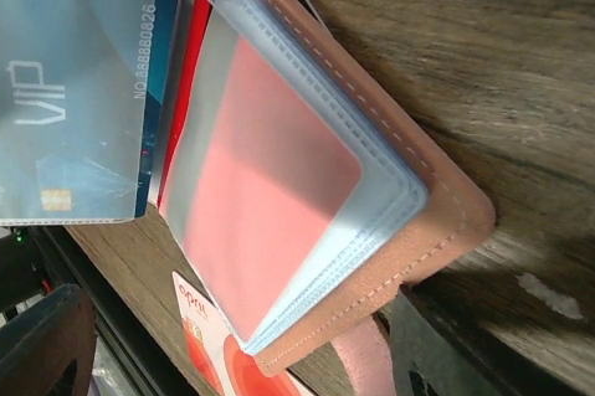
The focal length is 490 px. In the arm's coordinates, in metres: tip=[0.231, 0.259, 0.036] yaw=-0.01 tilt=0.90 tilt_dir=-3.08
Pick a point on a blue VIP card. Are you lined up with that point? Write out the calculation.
Blue VIP card: at (37, 67)
Where the gripper would land, going straight down: (307, 274)
Offset right in the picture ≈ -0.050 m
Offset up in the picture ≈ 0.039 m
Picture right, in the arm's axes = (cos(yaw), sin(yaw)) = (cos(-0.01), sin(-0.01)) = (1.000, -0.010)
Picture up, in the arm's axes = (-sin(yaw), cos(yaw)) = (0.010, 1.000)
Move = offset right × picture right + offset up × picture up = -0.050 × (1.000, -0.010) + 0.039 × (0.010, 1.000) = (-0.050, 0.040) m
New position = tip + move = (0.231, 0.259) + (-0.050, 0.040) = (0.181, 0.299) m
Length of the move = √((-0.050)² + 0.040²) = 0.064 m
Lined up (within 0.02 m)? 0.064 ≥ 0.02, so no
